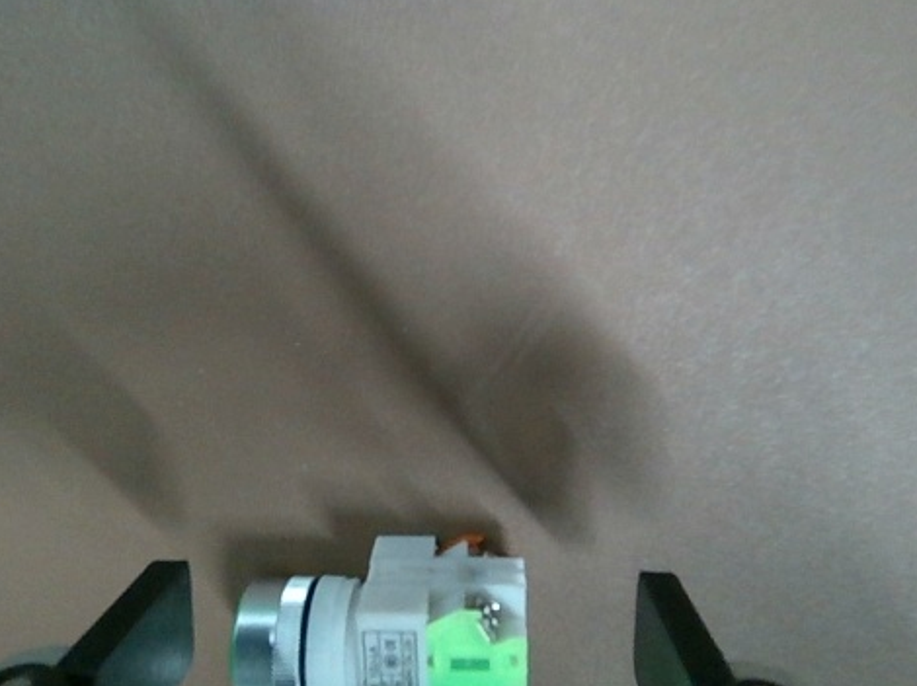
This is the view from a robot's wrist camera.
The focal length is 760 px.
Give the lateral move that would center the gripper on the green-faced button located at column 418, row 661. Report lengths in centimeters.
Around 0.2 centimeters to the right.
What depth would a depth sensor at the camera report for the green-faced button located at column 418, row 661? Report lengths in centimeters.
Looks like 14.6 centimeters.
